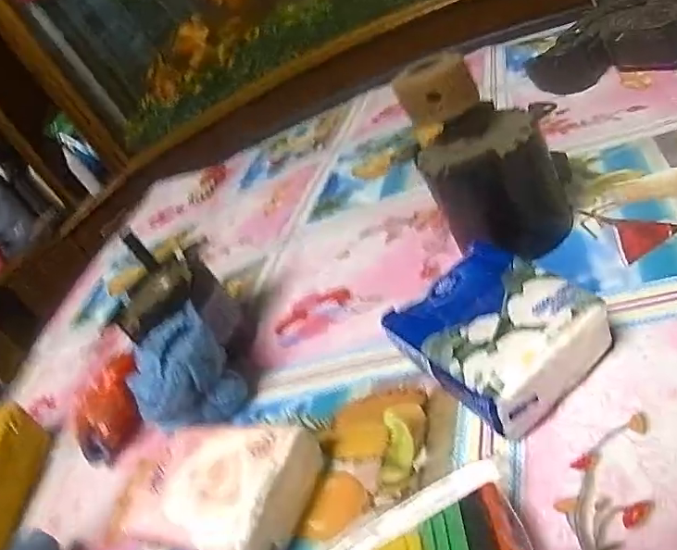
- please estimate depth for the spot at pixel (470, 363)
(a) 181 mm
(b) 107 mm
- a
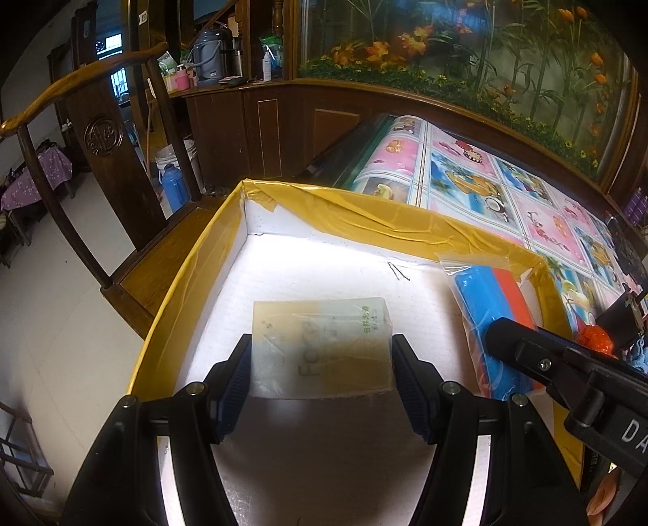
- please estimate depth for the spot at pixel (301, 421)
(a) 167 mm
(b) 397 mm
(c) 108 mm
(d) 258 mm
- c
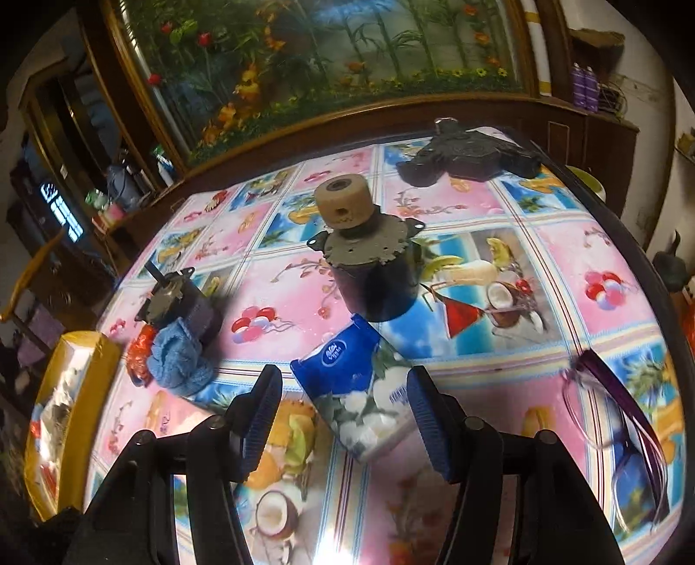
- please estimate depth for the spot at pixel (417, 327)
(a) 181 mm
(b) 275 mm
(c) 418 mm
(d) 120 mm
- a
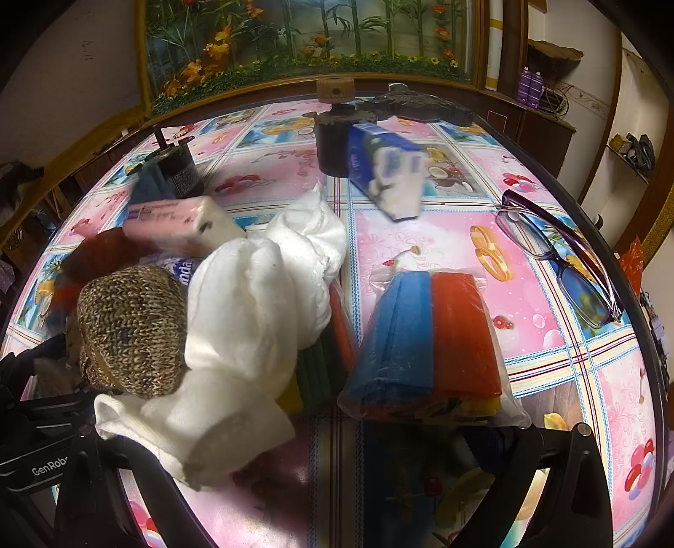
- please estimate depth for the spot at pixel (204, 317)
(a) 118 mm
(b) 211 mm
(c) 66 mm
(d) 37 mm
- c
